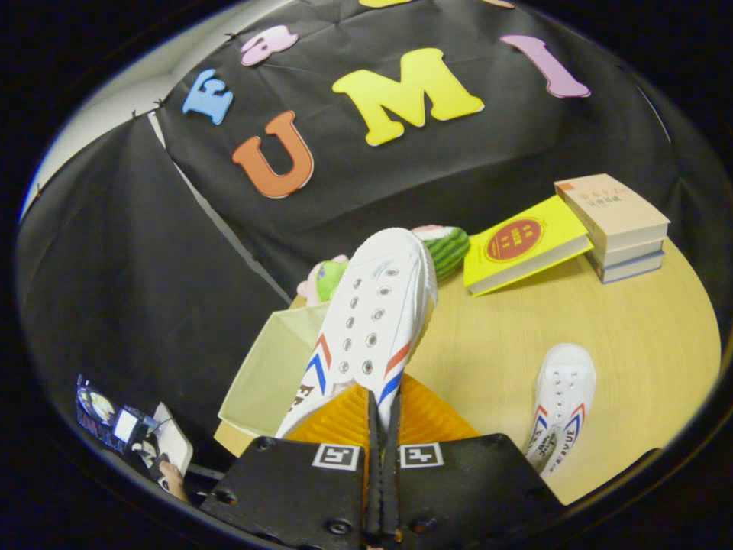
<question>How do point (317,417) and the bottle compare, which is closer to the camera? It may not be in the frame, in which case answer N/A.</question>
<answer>N/A</answer>
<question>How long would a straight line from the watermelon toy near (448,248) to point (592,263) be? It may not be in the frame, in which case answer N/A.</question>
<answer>32.4 cm</answer>
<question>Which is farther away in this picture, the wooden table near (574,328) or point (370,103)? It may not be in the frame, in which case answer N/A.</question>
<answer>Point (370,103)</answer>
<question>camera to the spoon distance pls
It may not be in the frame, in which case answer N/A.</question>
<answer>N/A</answer>
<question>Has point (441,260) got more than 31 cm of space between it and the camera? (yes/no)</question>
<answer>Yes</answer>
